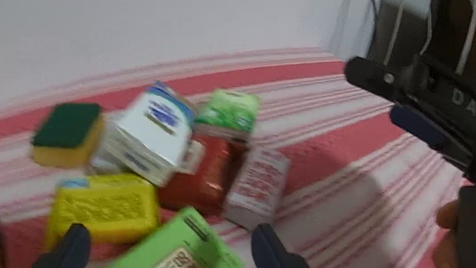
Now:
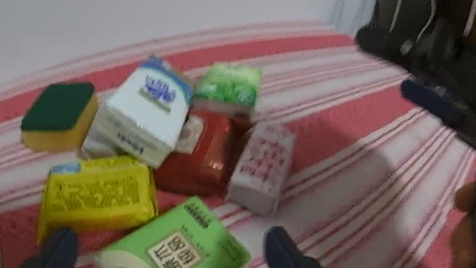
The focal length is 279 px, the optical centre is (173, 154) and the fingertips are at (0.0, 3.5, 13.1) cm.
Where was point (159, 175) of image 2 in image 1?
[163, 194]
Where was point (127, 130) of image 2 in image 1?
[134, 150]
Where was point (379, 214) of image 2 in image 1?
[368, 233]
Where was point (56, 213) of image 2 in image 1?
[65, 225]
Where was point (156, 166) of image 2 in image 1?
[160, 185]
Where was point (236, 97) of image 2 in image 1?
[235, 123]
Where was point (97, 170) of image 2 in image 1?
[104, 186]
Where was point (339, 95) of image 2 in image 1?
[333, 122]
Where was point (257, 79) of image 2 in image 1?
[255, 105]
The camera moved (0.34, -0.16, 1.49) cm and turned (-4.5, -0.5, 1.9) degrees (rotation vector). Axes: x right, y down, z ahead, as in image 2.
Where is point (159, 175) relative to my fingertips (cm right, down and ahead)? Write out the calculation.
Match in image 1: (163, 194)
Lens distortion: small
With the camera's turn undone = (163, 194) rotated by (4.5, 0.5, -1.9) degrees = (166, 172)
Disparity in x = 166 - 159 = 7 px, too small to triangulate
Depth by eye ~ 19.1 cm
Right of the camera = (x - centre x) * depth / focal length = (159 - 173) * 19.1 / 279 = -1.0 cm
Down from the camera = (y - centre y) * depth / focal length = (175 - 154) * 19.1 / 279 = 1.4 cm
Offset = (right, down, depth) - fingertips = (-1.0, 1.4, 19.1) - (0.0, 3.5, 13.1) = (-1.0, -2.1, 6.0) cm
Between the fingers? no
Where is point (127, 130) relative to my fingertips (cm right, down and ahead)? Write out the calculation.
Match in image 1: (134, 150)
Lens distortion: small
With the camera's turn undone = (134, 150) rotated by (4.5, 0.5, -1.9) degrees = (136, 129)
Disparity in x = 136 - 127 = 9 px, too small to triangulate
Depth by eye ~ 17.2 cm
Right of the camera = (x - centre x) * depth / focal length = (127 - 173) * 17.2 / 279 = -2.8 cm
Down from the camera = (y - centre y) * depth / focal length = (130 - 154) * 17.2 / 279 = -1.5 cm
Offset = (right, down, depth) - fingertips = (-2.8, -1.5, 17.2) - (0.0, 3.5, 13.1) = (-2.8, -5.0, 4.1) cm
Between the fingers? no
